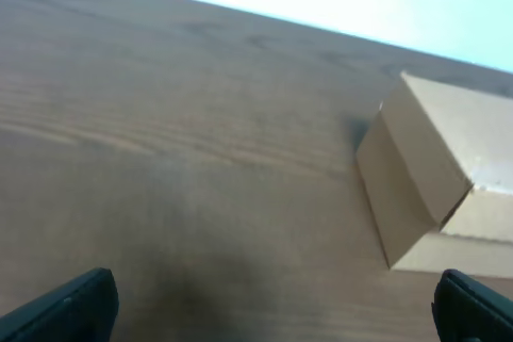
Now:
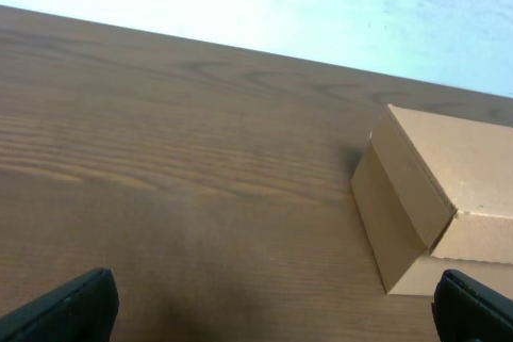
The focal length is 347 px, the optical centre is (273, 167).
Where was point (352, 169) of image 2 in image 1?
[358, 142]
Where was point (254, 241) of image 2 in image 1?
[256, 211]
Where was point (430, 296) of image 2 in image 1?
[433, 273]
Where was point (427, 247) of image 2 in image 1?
[437, 223]
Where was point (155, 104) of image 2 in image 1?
[154, 66]
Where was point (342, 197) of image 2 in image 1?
[346, 170]
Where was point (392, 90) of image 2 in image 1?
[401, 61]
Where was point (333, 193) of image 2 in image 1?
[338, 165]
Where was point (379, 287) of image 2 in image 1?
[382, 261]
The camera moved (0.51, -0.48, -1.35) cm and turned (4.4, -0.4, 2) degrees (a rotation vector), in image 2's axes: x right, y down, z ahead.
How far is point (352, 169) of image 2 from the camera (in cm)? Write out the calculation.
Same point in image 1: (358, 142)
Lens distortion: small
Without the rotation = (358, 142) rotated by (-4.4, 0.4, -2) degrees = (360, 166)
Disparity in x = 360 - 352 = 8 px, too small to triangulate
Estimated depth ≈ 39.7 cm
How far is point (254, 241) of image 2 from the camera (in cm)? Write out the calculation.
Same point in image 1: (256, 211)
Lens distortion: small
Without the rotation = (256, 211) rotated by (-4.4, 0.4, -2) degrees = (260, 239)
Disparity in x = 260 - 254 = 6 px, too small to triangulate
Estimated depth ≈ 29.0 cm
